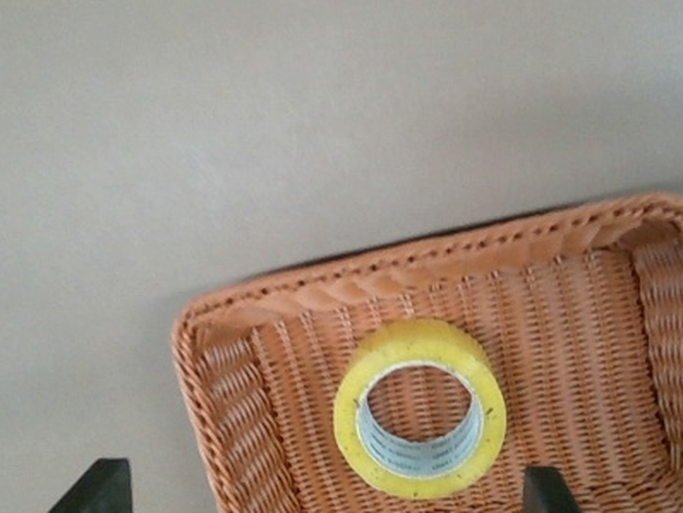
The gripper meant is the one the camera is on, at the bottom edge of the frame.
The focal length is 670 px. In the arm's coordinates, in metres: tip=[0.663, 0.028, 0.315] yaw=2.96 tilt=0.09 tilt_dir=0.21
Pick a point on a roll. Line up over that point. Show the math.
Roll: at (419, 405)
Spot straight below the gripper: (391, 289)
Gap right in the picture ≈ 0.019 m
Gap up in the picture ≈ -0.090 m
Picture right, in the arm's axes = (cos(yaw), sin(yaw)) = (cos(2.96), sin(2.96)) = (-0.984, 0.181)
Picture up, in the arm's axes = (-sin(yaw), cos(yaw)) = (-0.181, -0.984)
Move = gap right × picture right + gap up × picture up = 0.019 × (-0.984, 0.181) + (-0.090) × (-0.181, -0.984) = (-0.002, 0.092) m
New position = tip + move = (0.663, 0.028) + (-0.002, 0.092) = (0.661, 0.120) m
Distance to move = √((-0.002)² + 0.092²) = 0.092 m
Lined up already (within 0.02 m)? 0.092 ≥ 0.02, so no
